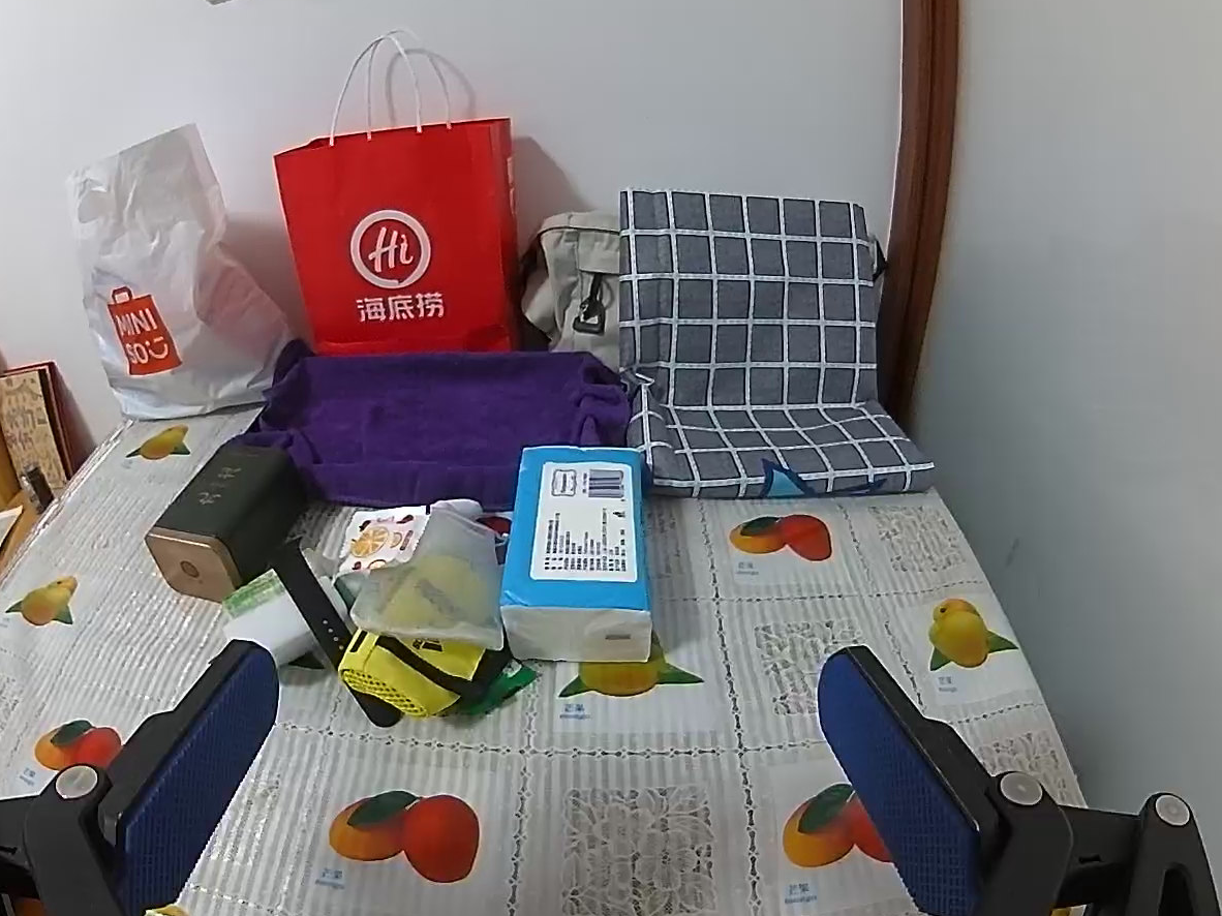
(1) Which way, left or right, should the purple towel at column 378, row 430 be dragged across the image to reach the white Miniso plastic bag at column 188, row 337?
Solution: Left
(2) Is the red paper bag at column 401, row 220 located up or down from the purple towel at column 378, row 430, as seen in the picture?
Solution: Up
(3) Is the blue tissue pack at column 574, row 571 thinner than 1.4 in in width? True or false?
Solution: False
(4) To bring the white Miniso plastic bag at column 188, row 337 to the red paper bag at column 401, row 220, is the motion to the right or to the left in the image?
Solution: Right
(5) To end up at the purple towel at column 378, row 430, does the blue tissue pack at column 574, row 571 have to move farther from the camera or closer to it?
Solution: Farther
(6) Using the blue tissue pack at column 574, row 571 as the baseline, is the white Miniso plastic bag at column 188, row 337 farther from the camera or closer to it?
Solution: Farther
